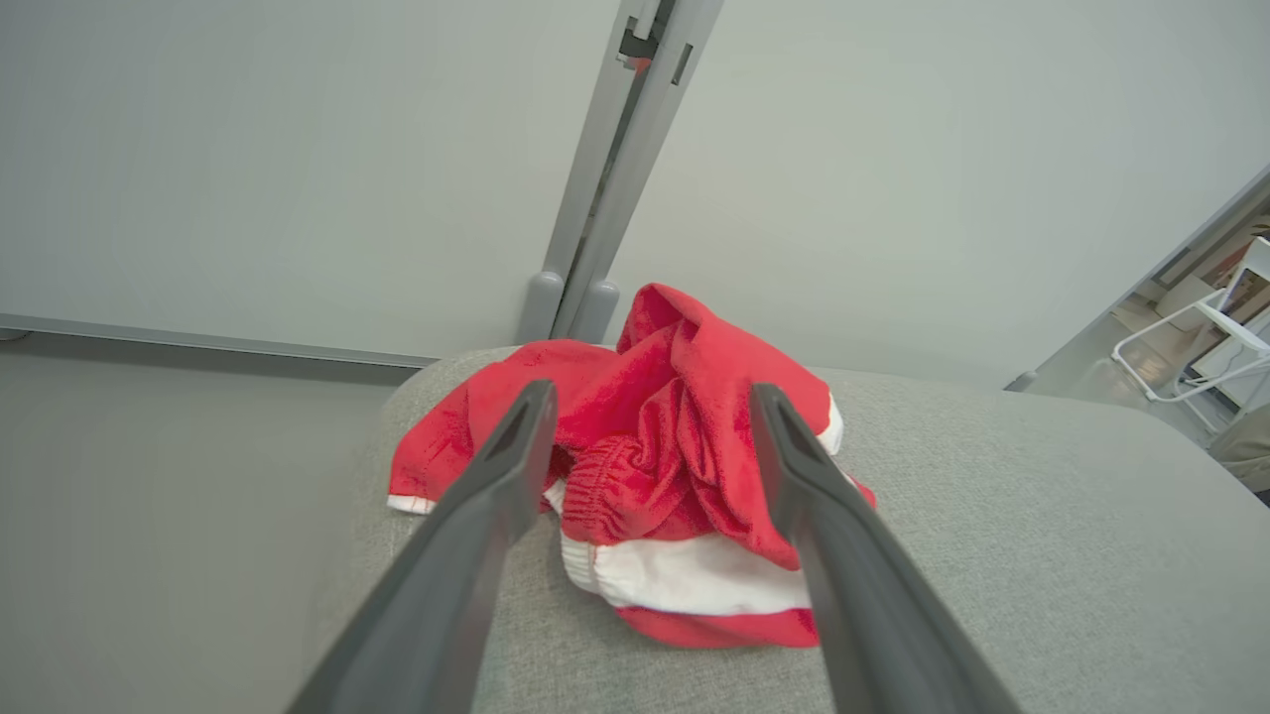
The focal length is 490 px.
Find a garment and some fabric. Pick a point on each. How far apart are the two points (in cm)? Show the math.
Garment: at (672, 543), depth ≈ 16.7 cm
Fabric: at (1082, 534), depth ≈ 32.7 cm
Gap in the image plane ≈ 30.8 cm
Depth gap = 32.7 − 16.7 = 16.0 cm
Distance = √(gap in the image plane² + depth gap²) = √(30.8² + 16.0²) = 34.7 cm
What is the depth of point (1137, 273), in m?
0.806
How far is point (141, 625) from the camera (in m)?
0.375
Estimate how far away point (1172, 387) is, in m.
2.299
